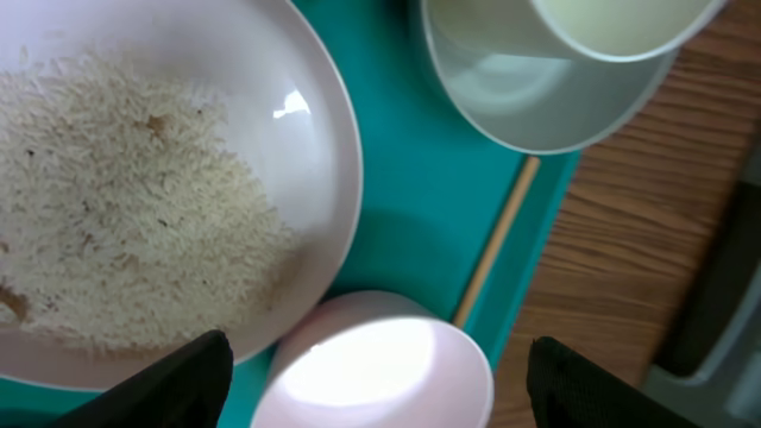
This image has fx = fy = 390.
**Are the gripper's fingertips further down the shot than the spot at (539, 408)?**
no

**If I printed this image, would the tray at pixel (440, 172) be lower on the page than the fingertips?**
no

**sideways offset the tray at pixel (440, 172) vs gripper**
3.1 centimetres to the right

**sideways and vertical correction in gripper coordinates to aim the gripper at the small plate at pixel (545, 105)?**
8.0 centimetres to the right, 3.8 centimetres up

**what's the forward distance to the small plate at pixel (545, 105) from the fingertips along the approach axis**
12.1 centimetres

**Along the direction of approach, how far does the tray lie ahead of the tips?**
12.2 centimetres

